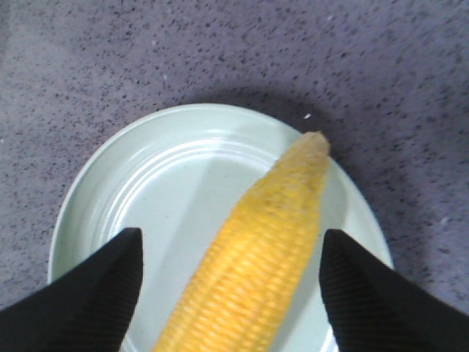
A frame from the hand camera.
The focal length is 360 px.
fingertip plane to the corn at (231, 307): 1.9 centimeters
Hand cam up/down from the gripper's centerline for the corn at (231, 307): down
